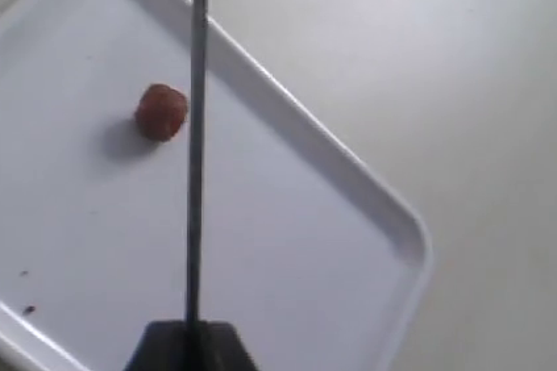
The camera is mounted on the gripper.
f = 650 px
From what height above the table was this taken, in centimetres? The camera is 27.9 centimeters above the table.
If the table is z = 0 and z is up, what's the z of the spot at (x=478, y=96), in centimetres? Relative to the table, the height of the spot at (x=478, y=96) is 0.0 centimeters.
